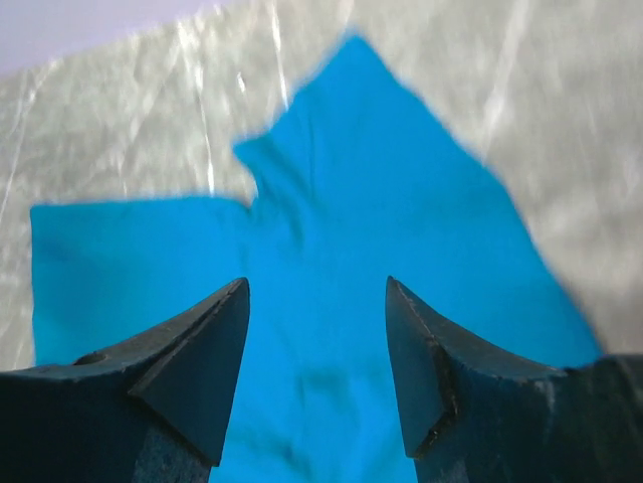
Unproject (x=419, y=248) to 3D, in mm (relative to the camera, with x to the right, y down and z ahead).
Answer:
(72, 7, 317)

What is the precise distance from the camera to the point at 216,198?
40.5 centimetres

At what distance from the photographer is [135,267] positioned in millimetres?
450

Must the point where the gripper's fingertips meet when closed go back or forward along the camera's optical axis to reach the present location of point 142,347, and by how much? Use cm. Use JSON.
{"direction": "back", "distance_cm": 6.6}

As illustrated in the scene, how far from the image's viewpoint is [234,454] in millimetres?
382

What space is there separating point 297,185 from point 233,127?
103 millimetres

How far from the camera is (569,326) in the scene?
270 millimetres

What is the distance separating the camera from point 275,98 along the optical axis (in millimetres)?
381

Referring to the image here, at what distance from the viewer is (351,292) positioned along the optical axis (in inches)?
13.35

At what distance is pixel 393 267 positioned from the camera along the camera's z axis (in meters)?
0.325

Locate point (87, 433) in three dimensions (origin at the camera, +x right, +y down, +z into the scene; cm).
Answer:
(-3.5, 2.8, 5.6)

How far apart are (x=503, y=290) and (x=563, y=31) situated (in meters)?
0.191

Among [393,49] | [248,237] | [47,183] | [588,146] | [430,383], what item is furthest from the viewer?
[47,183]

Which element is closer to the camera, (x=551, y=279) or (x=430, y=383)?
(x=430, y=383)

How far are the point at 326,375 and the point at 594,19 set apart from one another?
339mm

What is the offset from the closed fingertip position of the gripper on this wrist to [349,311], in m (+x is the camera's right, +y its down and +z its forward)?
(0.022, 0.043, 0.190)

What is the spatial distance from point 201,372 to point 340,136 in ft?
0.934

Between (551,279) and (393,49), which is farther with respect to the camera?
(393,49)

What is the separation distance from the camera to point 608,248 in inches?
10.41

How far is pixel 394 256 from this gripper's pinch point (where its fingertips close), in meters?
0.186

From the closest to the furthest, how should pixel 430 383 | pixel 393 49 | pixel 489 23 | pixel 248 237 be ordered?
pixel 430 383, pixel 489 23, pixel 393 49, pixel 248 237

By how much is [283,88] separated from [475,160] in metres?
0.193

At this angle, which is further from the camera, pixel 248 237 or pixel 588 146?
pixel 248 237

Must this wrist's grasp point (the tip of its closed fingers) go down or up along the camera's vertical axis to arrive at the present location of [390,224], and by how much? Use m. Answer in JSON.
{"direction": "up", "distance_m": 0.030}

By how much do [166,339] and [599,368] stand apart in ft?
0.267

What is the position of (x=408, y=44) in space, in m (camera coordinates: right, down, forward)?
(0.066, -0.162, 0.328)

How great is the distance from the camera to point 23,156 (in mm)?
557
